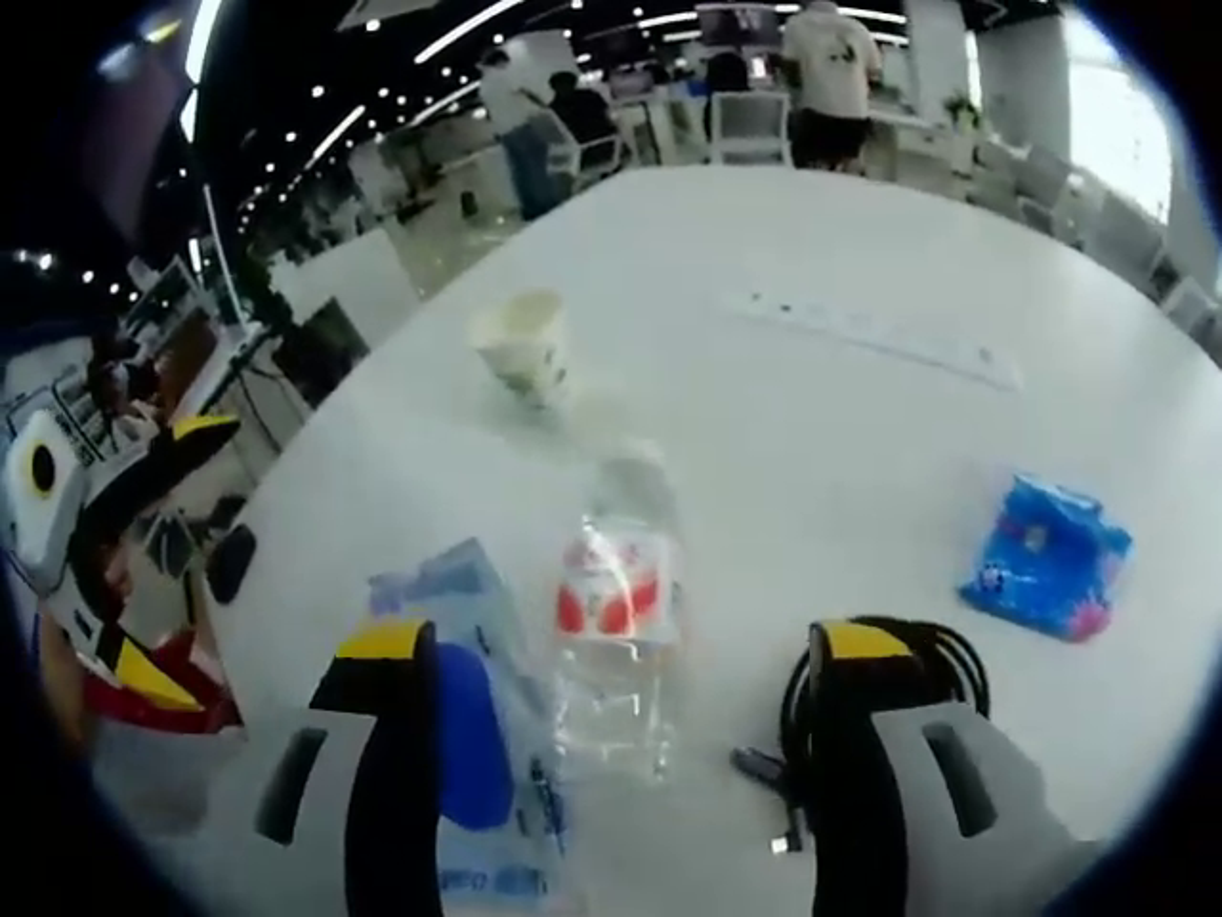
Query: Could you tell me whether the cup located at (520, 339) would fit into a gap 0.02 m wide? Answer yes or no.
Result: No.
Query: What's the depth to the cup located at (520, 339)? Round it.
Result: 24 cm.
